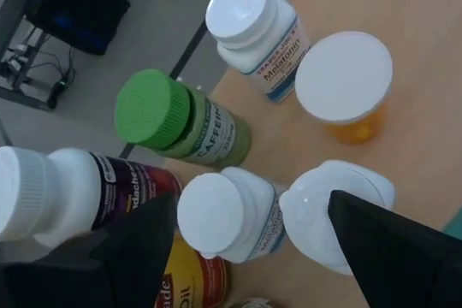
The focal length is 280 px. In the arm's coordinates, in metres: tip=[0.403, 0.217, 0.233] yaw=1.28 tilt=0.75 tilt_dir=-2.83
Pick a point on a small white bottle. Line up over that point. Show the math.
Small white bottle: at (229, 214)
Where the gripper would land: (285, 209)
Offset right in the image ~ -0.017 m
Offset up in the image ~ -0.003 m
Image right, in the arm's axes = (cos(yaw), sin(yaw)) = (cos(1.28), sin(1.28)) = (0.287, 0.958)
Image up, in the arm's axes = (-sin(yaw), cos(yaw)) = (-0.958, 0.287)
Move = offset right * image right + offset up * image up = -0.017 * (0.287, 0.958) + (-0.003) * (-0.958, 0.287) = (-0.002, -0.017) m
New position = tip + move = (0.403, 0.217) + (-0.002, -0.017) = (0.401, 0.200) m
Distance to move = sqrt((-0.002)**2 + (-0.017)**2) = 0.017 m
Lined up already (within 0.02 m)? 0.017 < 0.02, so yes
